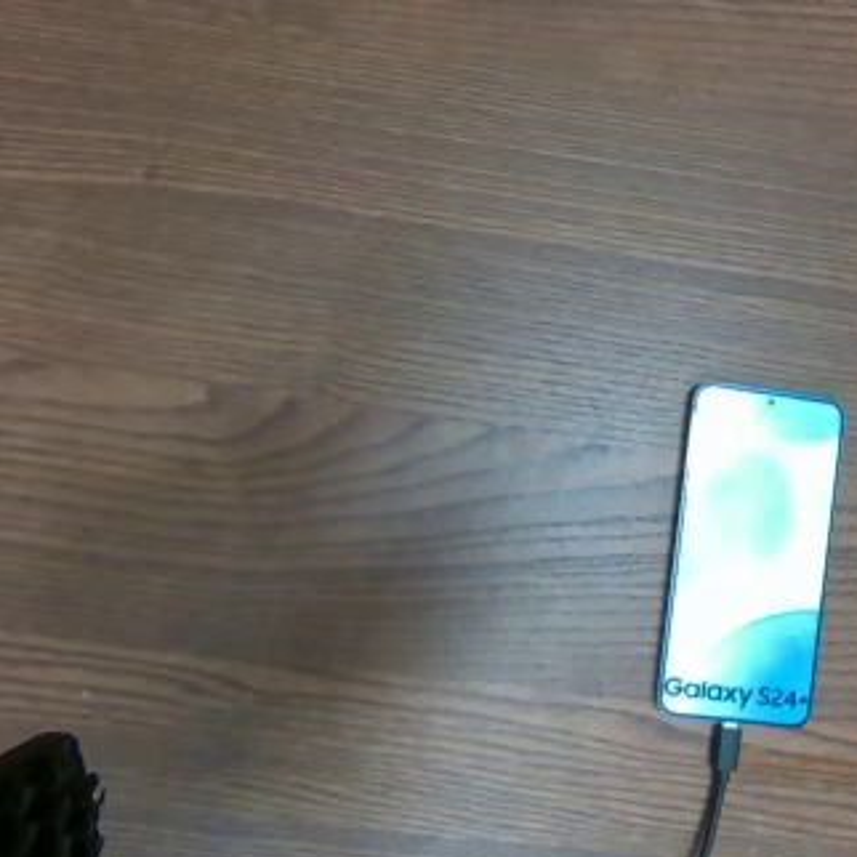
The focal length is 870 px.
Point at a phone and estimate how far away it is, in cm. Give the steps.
Position in the image: (749, 570)
Edge pixels: (732, 719), (770, 391)
Size in the image = sqrt((770 - 732)^2 + (719 - 391)^2) = 330 px
True size: about 15.6 cm
Depth = focal length * true size / size in the image = 870 * 15.6 / 330 = 41.1 cm
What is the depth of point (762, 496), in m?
0.41
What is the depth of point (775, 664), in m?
0.41
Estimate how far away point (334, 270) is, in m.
0.40
